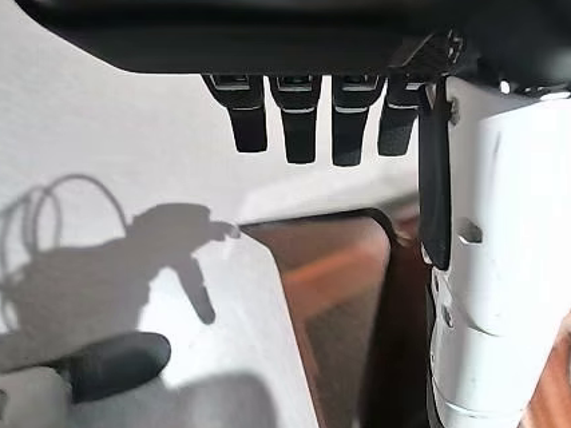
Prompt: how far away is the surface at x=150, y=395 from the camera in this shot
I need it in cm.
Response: 55.4 centimetres, roughly.

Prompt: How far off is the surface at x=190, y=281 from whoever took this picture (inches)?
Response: Roughly 23.5 inches.

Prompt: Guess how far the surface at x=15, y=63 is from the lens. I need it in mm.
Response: That's 589 millimetres.

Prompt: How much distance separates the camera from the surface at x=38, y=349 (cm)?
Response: Looks like 52.9 centimetres.

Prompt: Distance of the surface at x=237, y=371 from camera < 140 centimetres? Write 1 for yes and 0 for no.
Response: 1

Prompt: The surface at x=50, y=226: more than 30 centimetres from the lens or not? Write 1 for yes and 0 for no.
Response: 1

